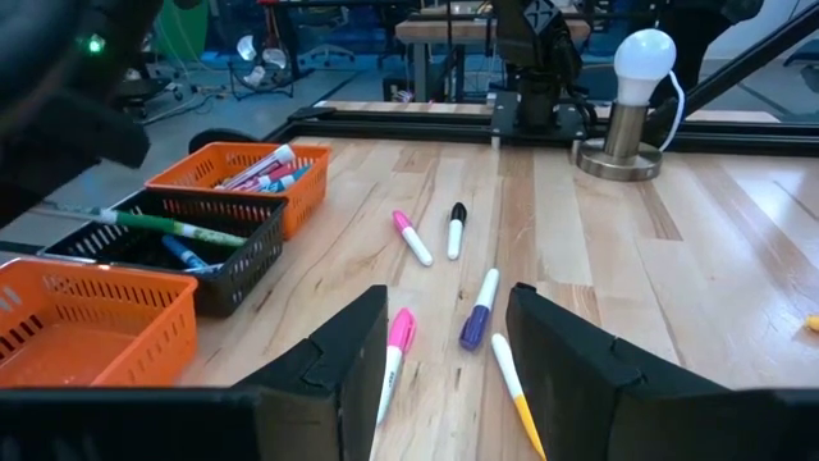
Question: The pink marker near column 399, row 218 on the left side of the tool? Yes or no?
Answer: Yes.

Question: Could you tell me how far to the left or right the pink-capped marker near column 402, row 332 is from the fingers?
Answer: It's 17 mm left.

Question: gripper to the blue-capped marker near column 481, row 311 move?? left right up down fwd back
Answer: Travel 38 mm right, 96 mm down and 160 mm forward.

Question: What lateral offset do the fingertips have to make up to be aligned with the black bin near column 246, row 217?
Answer: Best guess: 161 mm left.

Question: Estimate how far from the lens the pink marker near column 399, row 218 is.
Answer: Maybe 407 mm.

Question: After a 100 mm push forward along its pointing axis, is the end effector still shy of the pink-capped marker near column 402, row 332? Yes or no?
Answer: Yes.

Question: Tell me the distance between the camera and the black bin.
Answer: I'd say 373 mm.

Question: wrist view, how much up or down to line the jaws with the pink-capped marker near column 402, row 332?
Answer: 104 mm down in the tool frame.

